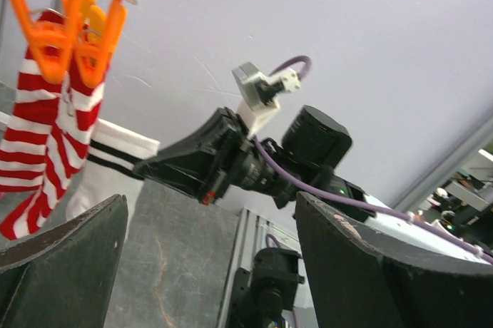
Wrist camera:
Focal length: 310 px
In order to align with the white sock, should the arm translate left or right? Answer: Looks like left.
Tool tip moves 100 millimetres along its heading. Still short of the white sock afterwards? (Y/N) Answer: Y
